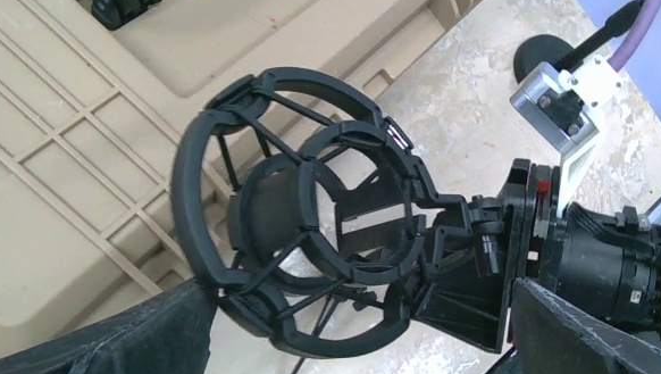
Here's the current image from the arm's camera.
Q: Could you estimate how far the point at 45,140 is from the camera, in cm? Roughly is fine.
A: The camera is 23cm from the point at 45,140.
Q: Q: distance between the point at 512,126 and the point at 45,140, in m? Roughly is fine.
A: 0.49m
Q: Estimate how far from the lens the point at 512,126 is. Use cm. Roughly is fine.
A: It's 57cm away.
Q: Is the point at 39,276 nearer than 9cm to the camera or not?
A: no
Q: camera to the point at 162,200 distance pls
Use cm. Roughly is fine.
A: Approximately 23cm.
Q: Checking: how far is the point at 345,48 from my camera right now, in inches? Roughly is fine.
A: About 11in.
